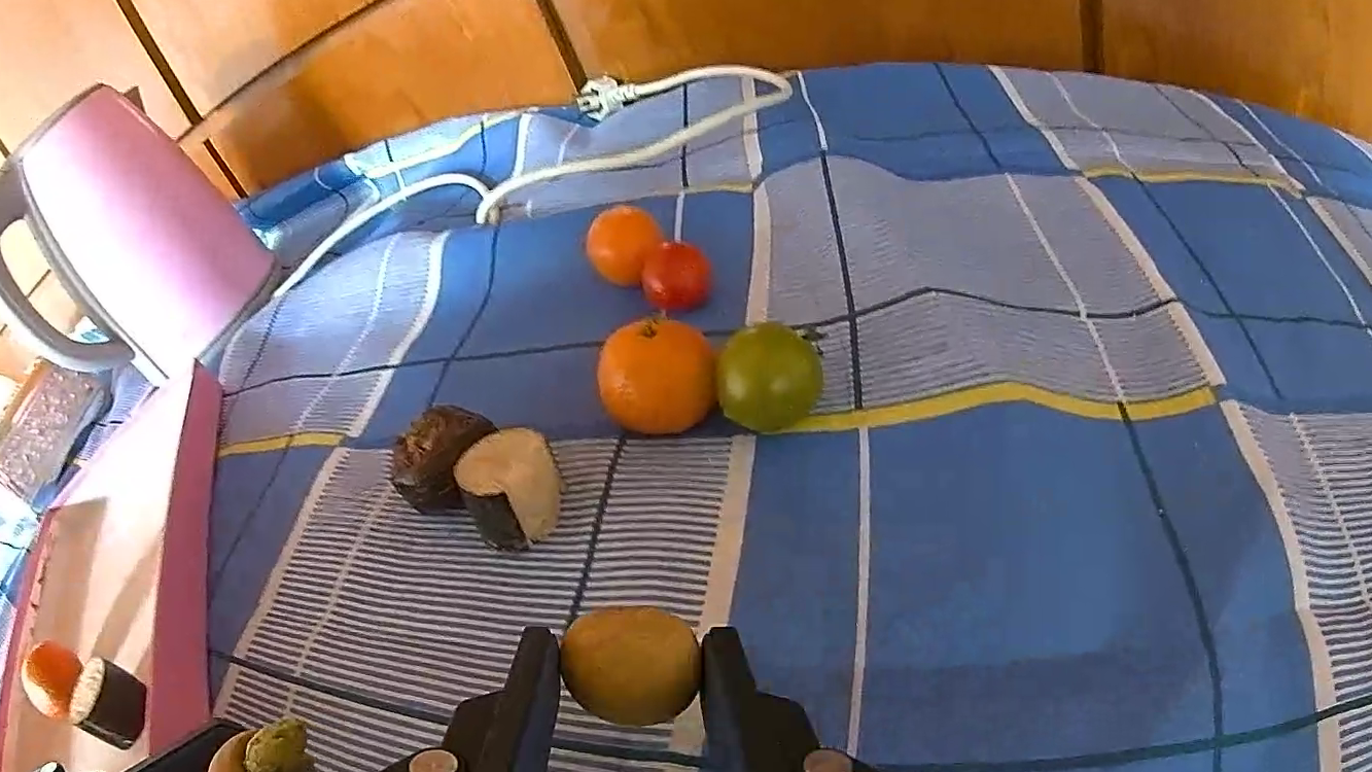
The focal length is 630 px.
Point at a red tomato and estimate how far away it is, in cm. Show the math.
Location: (674, 274)
Edges: (641, 277), (712, 277)
Size in the image = 712 − 641 = 71 px
True size ≈ 2.8 cm
Distance = focal length × true size / size in the image = 630 × 2.8 / 71 = 24.8 cm
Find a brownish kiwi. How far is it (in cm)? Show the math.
Location: (630, 664)
Edges: (631, 605), (631, 726)
Size in the image = 726 − 605 = 121 px
True size ≈ 2.3 cm
Distance = focal length × true size / size in the image = 630 × 2.3 / 121 = 12.0 cm
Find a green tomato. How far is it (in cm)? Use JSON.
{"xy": [769, 377], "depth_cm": 18.1}
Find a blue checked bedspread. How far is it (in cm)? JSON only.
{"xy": [1053, 530], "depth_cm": 14.0}
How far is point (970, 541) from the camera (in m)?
0.148
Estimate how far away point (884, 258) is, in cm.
21.7
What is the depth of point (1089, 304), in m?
0.182
